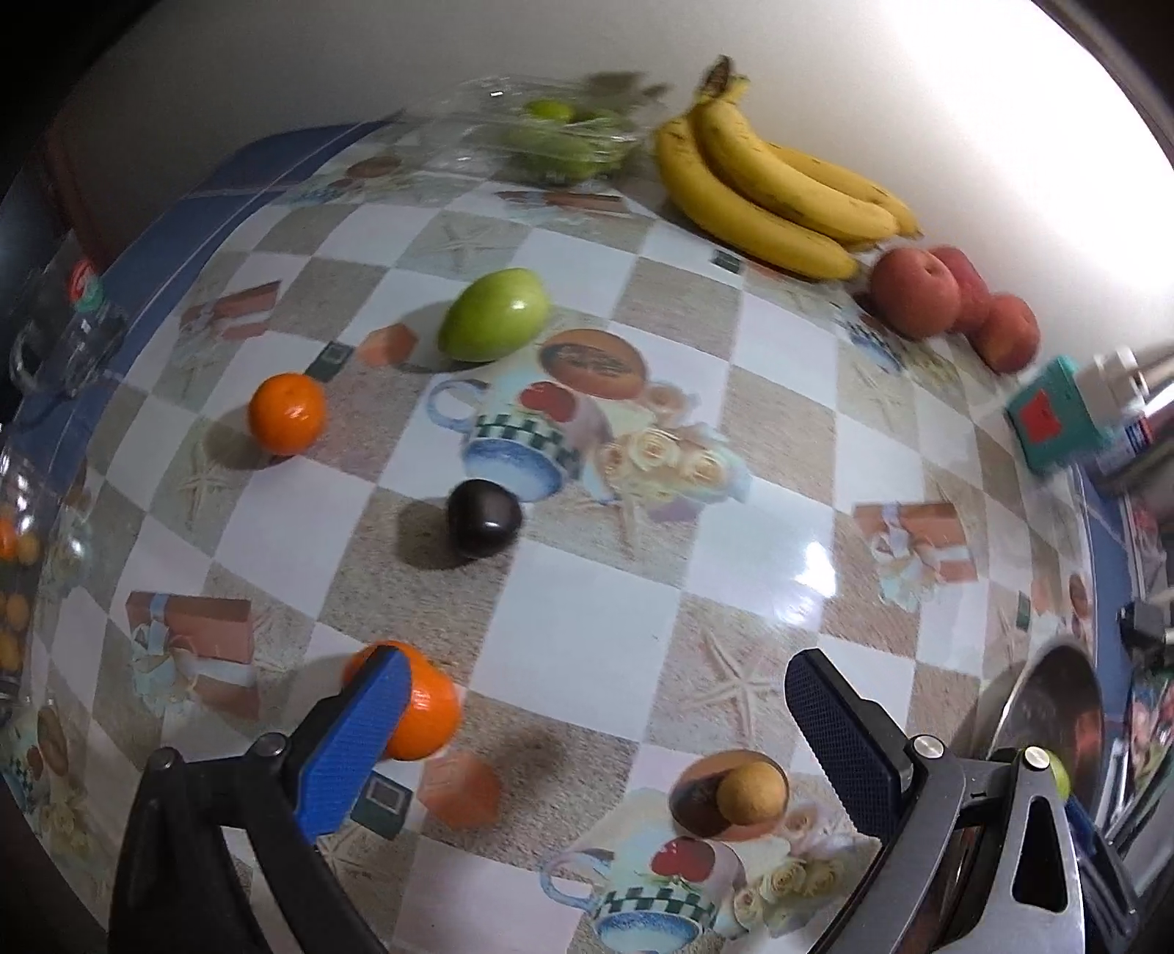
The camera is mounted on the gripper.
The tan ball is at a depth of 132 millimeters.
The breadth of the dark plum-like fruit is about 28 millimeters.
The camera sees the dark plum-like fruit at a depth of 155 millimeters.
